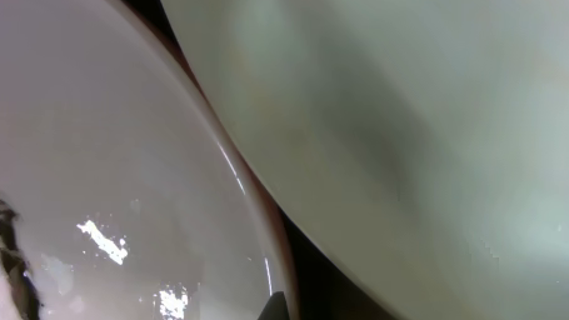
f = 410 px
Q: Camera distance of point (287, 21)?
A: 8.3 cm
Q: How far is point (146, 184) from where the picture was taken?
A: 10.8 cm
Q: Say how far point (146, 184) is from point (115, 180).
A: 1.0 cm
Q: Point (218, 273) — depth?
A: 10.8 cm
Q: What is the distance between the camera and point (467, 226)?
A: 8.2 cm
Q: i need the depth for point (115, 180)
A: 11.1 cm
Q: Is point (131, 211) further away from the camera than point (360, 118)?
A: yep
